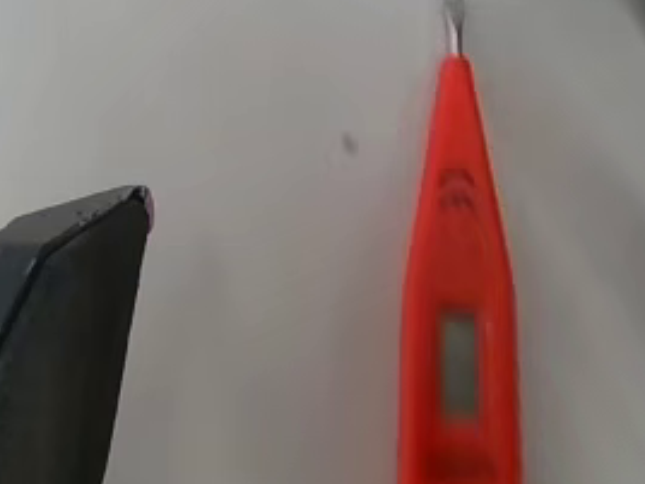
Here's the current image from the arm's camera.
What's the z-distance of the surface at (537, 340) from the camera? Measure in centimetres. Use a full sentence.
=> The distance from the camera to the surface at (537, 340) is 14.4 centimetres.
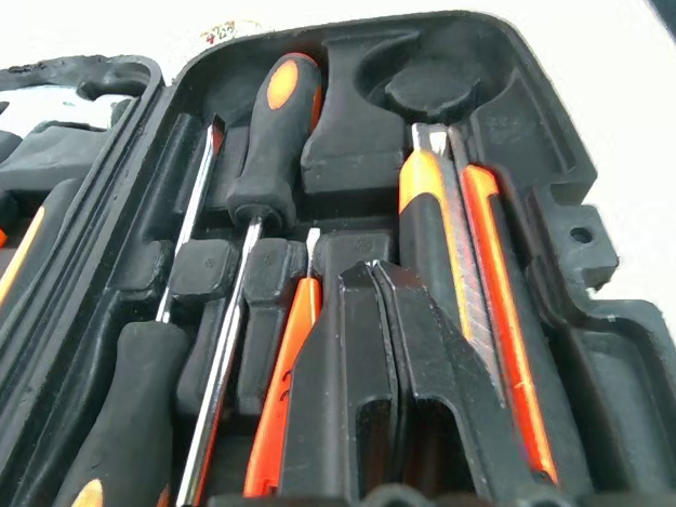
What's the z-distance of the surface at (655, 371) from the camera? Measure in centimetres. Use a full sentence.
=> The distance from the camera to the surface at (655, 371) is 8.6 centimetres.
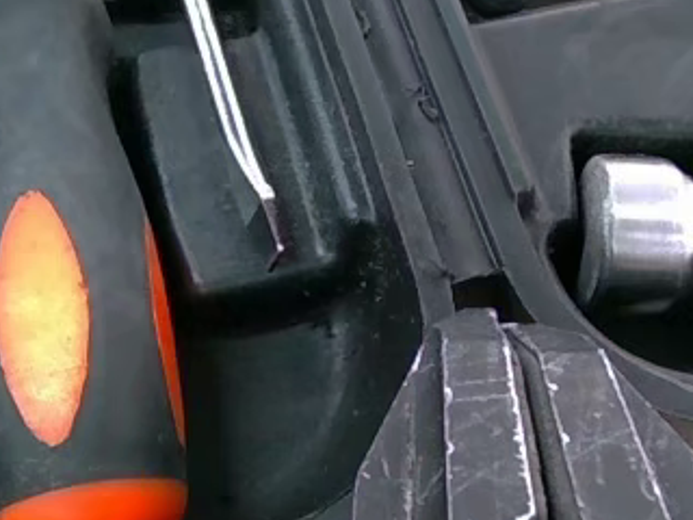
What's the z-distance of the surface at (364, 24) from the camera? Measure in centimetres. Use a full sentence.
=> The distance from the camera to the surface at (364, 24) is 13.2 centimetres.
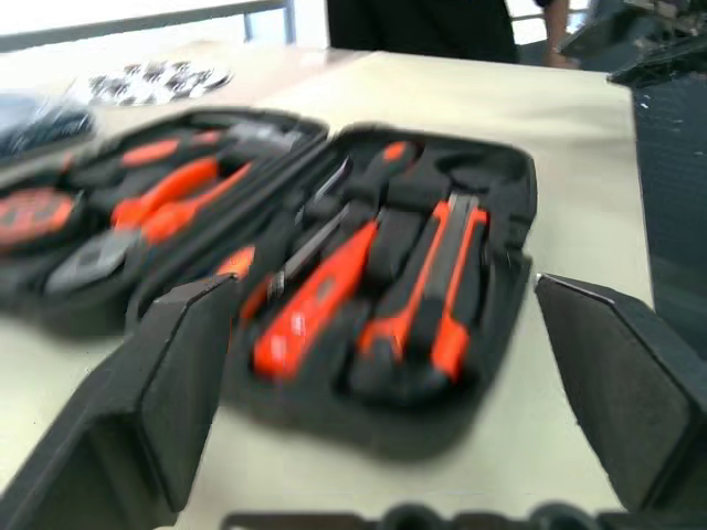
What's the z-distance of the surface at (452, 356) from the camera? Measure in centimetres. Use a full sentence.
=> The distance from the camera to the surface at (452, 356) is 15.5 centimetres.
